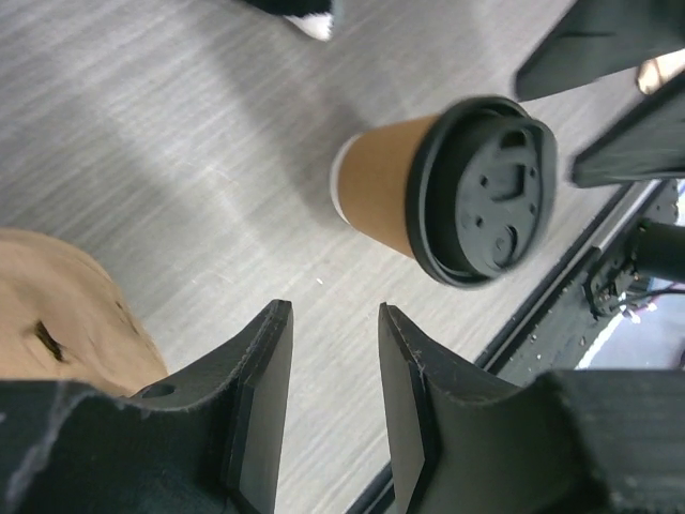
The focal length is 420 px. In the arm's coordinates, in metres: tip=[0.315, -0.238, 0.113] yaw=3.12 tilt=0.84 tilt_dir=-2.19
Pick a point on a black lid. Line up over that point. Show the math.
Black lid: pixel (482, 184)
Where the gripper would land: (238, 259)
Gap right in the image ≈ 0.070 m
Gap up in the image ≈ 0.043 m
Image right, in the arm's axes = (cos(yaw), sin(yaw)) = (cos(3.12), sin(3.12)) = (-1.000, 0.022)
Image up, in the arm's axes = (-sin(yaw), cos(yaw)) = (-0.022, -1.000)
Move = gap right × image right + gap up × image up = 0.070 × (-1.000, 0.022) + 0.043 × (-0.022, -1.000) = (-0.071, -0.041) m
New position = tip + move = (0.315, -0.238) + (-0.071, -0.041) = (0.244, -0.279) m
Length of the move = √((-0.071)² + (-0.041)²) = 0.082 m
Lined up before moving (within 0.02 m)? 0.082 ≥ 0.02, so no
